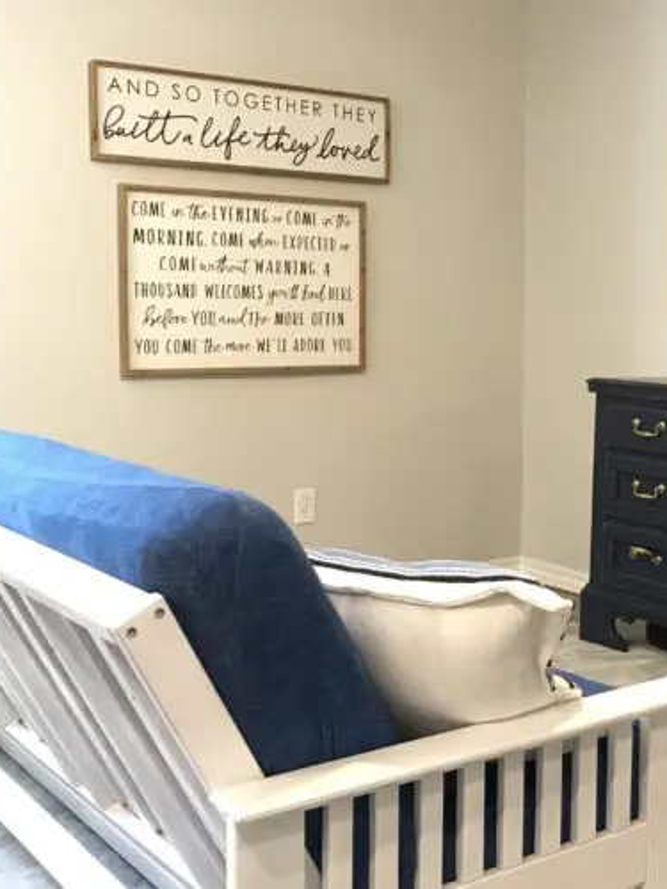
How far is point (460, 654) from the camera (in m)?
1.61
